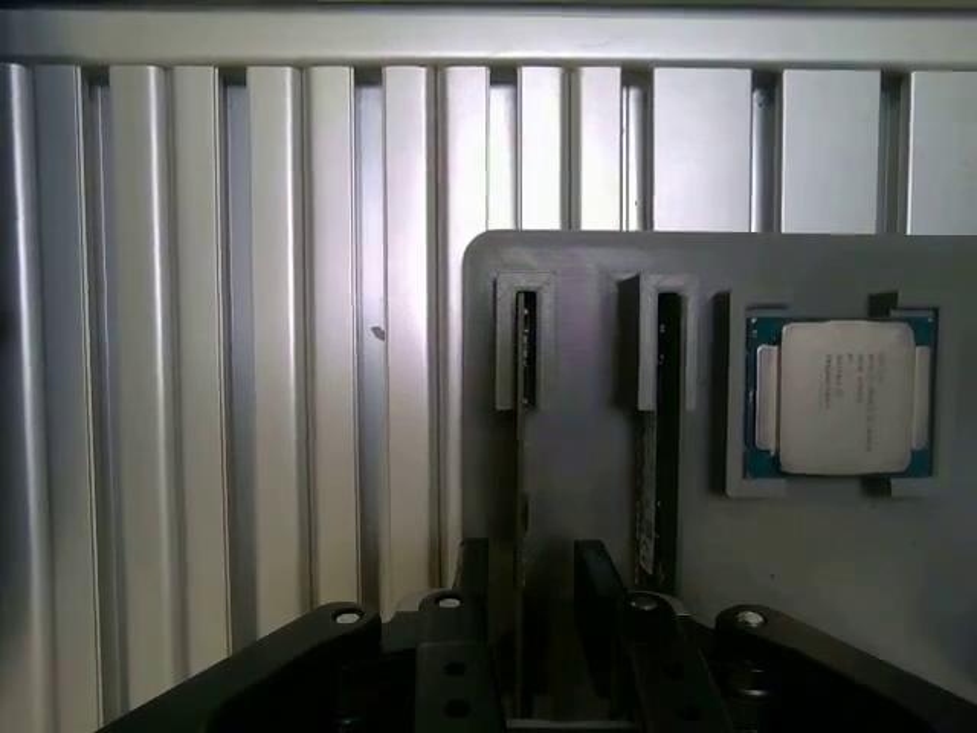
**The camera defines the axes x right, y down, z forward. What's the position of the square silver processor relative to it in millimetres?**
[98, 6, 163]

